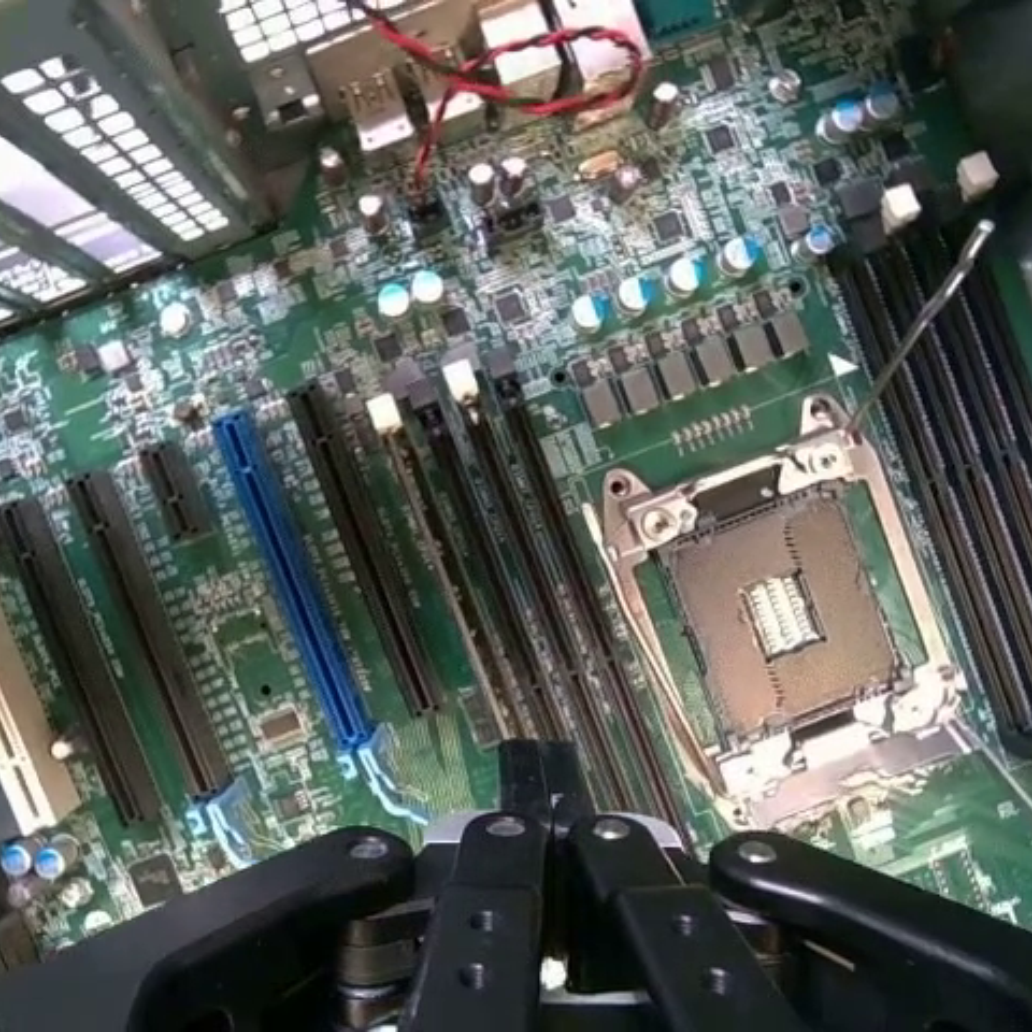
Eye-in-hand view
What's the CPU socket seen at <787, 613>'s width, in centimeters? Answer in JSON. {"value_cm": 7.6}
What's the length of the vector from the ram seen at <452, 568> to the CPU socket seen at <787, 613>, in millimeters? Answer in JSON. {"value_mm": 90}
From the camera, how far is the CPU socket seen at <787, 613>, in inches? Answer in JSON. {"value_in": 8.8}
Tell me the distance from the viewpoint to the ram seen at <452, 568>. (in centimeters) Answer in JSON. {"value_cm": 22.2}
